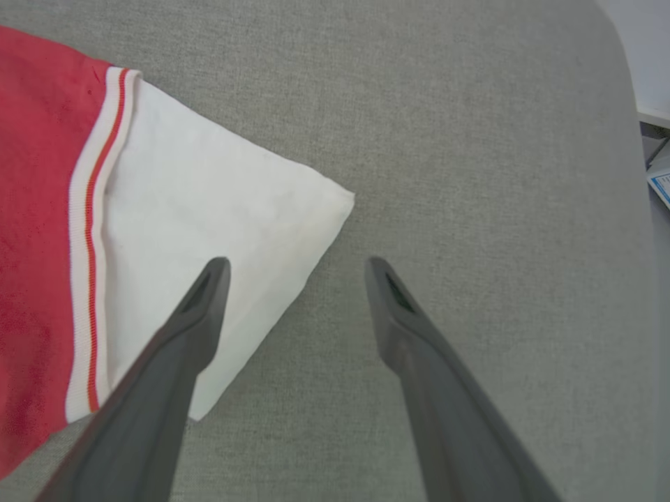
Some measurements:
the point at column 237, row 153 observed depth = 17.3 cm.
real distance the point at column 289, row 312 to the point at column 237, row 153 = 8.7 cm.
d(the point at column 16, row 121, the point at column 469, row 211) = 24.1 cm.
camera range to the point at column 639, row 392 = 23.3 cm.
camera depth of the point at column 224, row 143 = 17.2 cm.
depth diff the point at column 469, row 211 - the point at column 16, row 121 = 6.5 cm.
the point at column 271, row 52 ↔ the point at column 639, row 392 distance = 31.2 cm.
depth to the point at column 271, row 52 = 19.0 cm.
